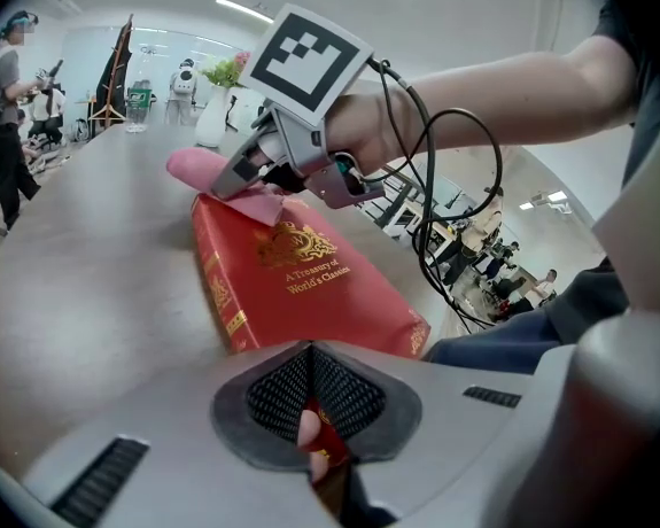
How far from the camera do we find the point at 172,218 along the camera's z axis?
175mm

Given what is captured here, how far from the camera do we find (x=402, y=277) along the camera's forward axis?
367mm

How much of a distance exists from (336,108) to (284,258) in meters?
0.14

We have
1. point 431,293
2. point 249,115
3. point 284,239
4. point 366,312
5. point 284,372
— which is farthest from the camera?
point 249,115

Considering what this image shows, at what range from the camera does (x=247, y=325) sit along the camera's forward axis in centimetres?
10.1

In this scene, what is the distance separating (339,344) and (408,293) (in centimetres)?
27.0

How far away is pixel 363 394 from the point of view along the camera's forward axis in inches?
2.67

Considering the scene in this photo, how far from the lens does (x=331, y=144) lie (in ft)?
0.38

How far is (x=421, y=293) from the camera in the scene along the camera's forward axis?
359mm

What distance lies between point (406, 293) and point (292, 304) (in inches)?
10.48

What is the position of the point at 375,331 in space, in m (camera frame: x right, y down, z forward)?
(0.041, 0.060, 0.149)

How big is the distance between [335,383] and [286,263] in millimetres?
110

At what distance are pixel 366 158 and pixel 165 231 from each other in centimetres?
24.1

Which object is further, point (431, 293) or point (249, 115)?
point (249, 115)

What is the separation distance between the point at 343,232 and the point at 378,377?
338 millimetres

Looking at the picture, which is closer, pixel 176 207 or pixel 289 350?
pixel 289 350

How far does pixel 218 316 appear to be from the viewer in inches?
5.23

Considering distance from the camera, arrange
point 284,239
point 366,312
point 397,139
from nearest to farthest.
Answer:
point 397,139 → point 366,312 → point 284,239

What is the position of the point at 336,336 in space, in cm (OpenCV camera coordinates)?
(0.6, 5.6, 12.9)

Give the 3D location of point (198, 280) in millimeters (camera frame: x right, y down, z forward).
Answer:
(-130, 18, 143)

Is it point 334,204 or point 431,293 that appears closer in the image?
point 334,204

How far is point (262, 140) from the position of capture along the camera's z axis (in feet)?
0.37

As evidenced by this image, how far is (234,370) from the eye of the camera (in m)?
0.07
